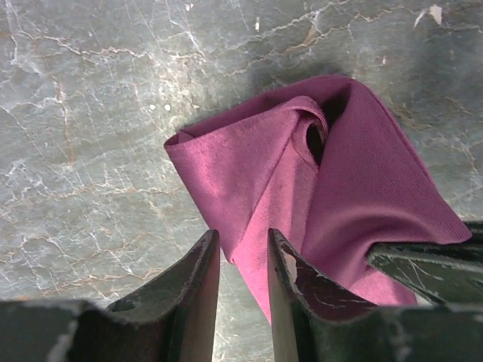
Q: Quick one: fingertip distance to the cloth at pixel (348, 201)? In inches, please. No need to be exact.
A: 2 in
